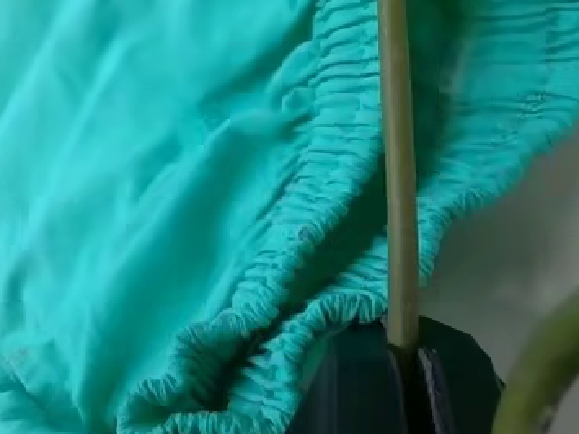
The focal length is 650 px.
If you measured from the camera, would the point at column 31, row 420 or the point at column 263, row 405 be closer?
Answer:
The point at column 263, row 405
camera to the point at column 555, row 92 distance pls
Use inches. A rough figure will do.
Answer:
About 4 inches
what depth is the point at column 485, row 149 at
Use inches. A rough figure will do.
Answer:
About 4 inches
